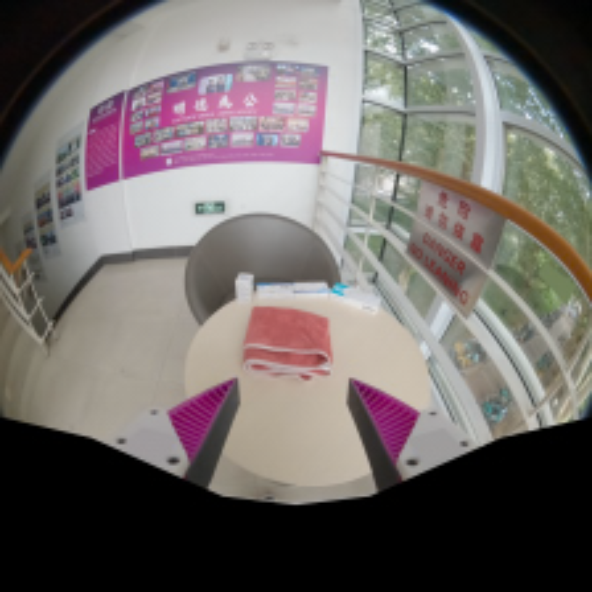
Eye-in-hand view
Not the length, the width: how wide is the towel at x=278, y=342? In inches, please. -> approximately 7.0 in
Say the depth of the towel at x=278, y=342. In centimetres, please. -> approximately 49.8 cm
